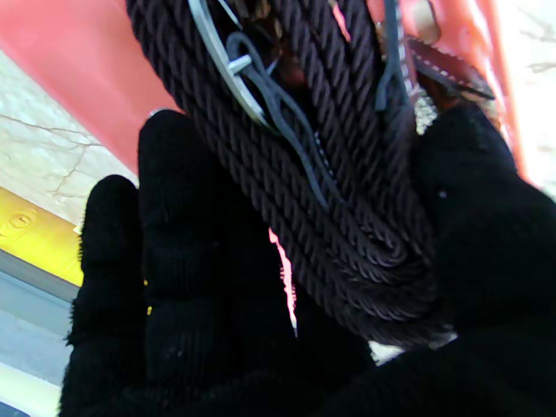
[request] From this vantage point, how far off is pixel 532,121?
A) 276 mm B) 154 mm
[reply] B) 154 mm
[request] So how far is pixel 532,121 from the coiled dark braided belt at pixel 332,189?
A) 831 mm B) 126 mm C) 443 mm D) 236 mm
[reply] B) 126 mm
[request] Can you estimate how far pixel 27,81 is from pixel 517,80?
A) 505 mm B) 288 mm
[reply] B) 288 mm
